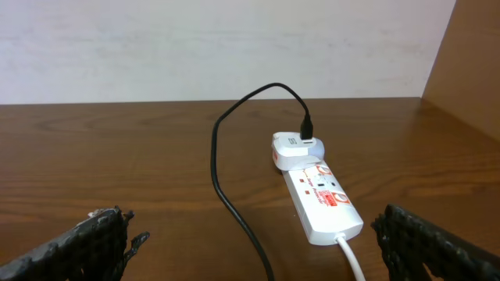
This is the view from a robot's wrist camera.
(1) Robot, how far forward along the gripper's pointing direction is the white adapter block near (x=293, y=148) from your fingertips? I need it in centimetres.
Solution: 23.7
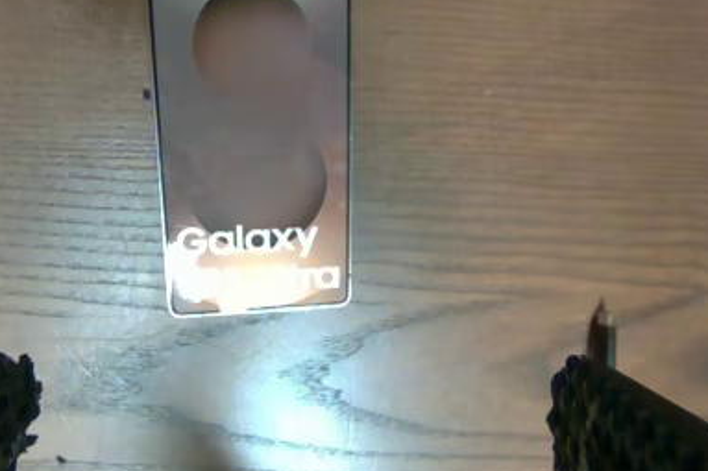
(2) Robot, how far forward along the gripper's pointing direction is the phone from your fingertips? I need it in centimetres.
Solution: 15.3
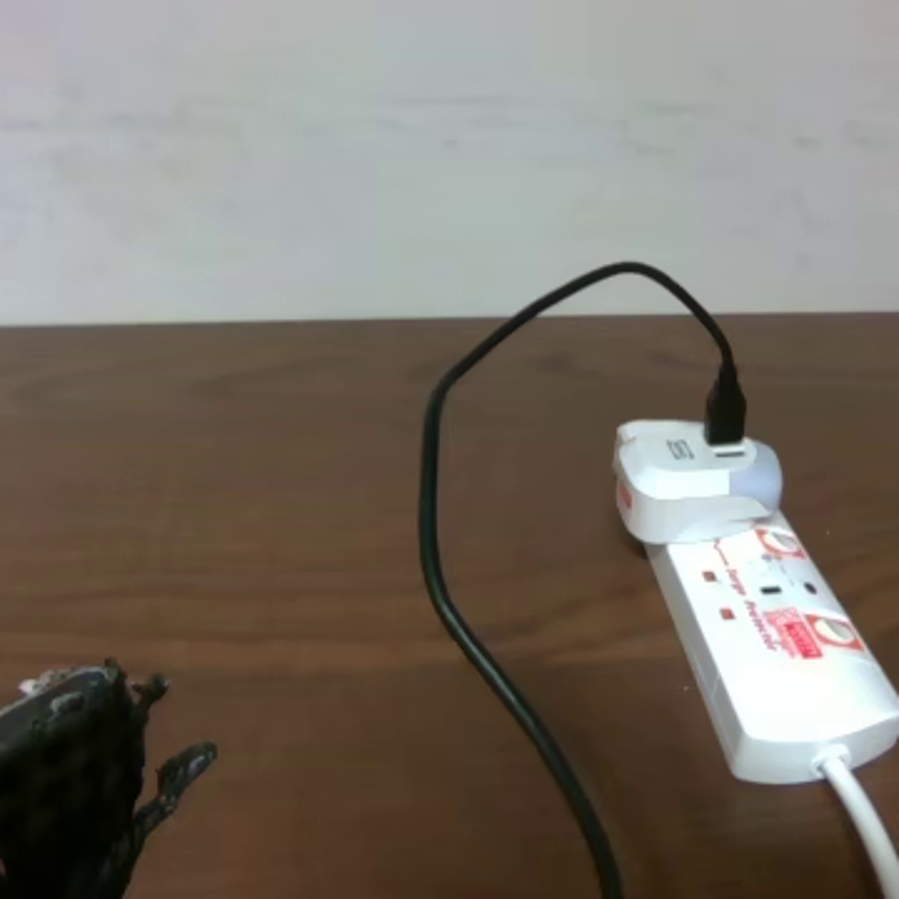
(3) Robot, how far forward along the gripper's pointing direction is the white adapter near (x=692, y=483) from your fingertips? I need it in centimetres.
Solution: 23.3
